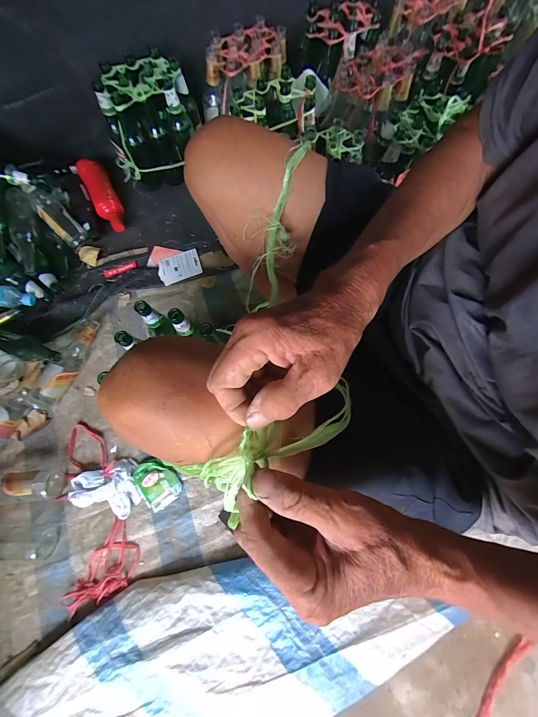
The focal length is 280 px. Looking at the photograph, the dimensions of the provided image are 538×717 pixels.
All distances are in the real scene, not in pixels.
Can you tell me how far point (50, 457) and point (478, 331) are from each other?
0.997 metres

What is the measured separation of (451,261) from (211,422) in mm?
293

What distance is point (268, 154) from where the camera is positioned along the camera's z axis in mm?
346

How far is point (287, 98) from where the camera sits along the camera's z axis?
2.421 feet

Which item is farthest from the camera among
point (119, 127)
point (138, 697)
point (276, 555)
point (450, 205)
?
point (119, 127)

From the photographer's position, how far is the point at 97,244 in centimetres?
96.6

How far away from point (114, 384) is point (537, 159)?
1.265 feet

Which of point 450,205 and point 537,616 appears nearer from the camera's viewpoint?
point 537,616

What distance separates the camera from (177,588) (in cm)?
62.3

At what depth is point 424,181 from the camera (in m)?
0.260

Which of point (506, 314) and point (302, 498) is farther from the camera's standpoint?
point (506, 314)

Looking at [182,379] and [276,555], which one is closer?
[276,555]

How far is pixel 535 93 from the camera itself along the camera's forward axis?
0.220 m

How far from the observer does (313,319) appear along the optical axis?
19.9cm

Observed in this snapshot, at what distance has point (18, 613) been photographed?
677 millimetres

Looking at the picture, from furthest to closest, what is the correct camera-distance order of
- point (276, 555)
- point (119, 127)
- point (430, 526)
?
point (119, 127), point (430, 526), point (276, 555)

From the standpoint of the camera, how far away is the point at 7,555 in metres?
0.710

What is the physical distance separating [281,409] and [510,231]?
0.242m

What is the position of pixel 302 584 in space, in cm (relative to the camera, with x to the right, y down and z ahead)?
(2.0, 13.3, 16.7)

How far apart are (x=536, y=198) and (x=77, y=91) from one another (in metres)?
1.322

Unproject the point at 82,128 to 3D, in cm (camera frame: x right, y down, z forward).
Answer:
(-66.3, -81.7, 100.6)

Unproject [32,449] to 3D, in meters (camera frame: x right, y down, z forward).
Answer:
(-0.666, 0.256, 0.797)

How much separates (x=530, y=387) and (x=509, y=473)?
0.299 feet
